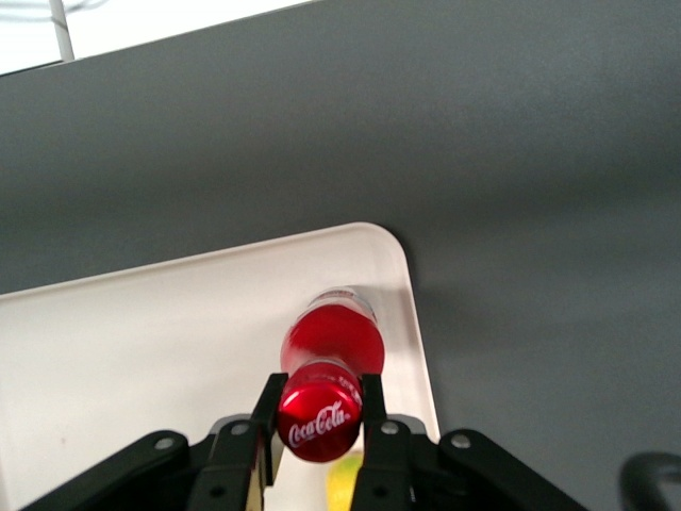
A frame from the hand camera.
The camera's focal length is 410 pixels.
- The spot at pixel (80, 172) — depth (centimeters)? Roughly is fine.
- Around 33 centimeters
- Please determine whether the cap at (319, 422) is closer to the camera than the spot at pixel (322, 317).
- Yep
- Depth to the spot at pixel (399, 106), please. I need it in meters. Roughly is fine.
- Around 0.31 meters
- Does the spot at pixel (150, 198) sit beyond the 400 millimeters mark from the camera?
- Nope
